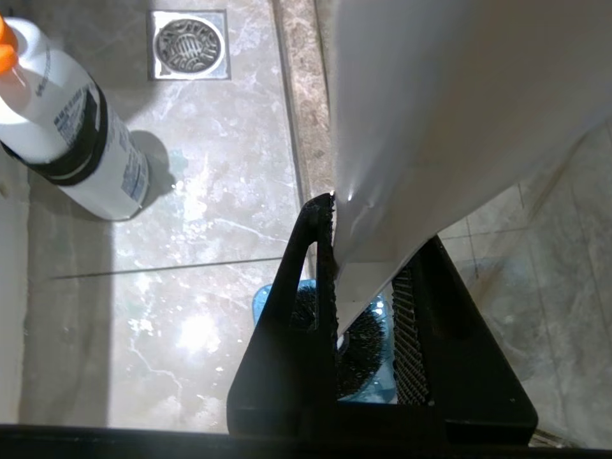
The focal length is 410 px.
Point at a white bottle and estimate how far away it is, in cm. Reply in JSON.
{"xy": [31, 94], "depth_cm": 25.1}
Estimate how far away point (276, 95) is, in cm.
53.8
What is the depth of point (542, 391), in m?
0.481
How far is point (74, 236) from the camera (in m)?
0.455
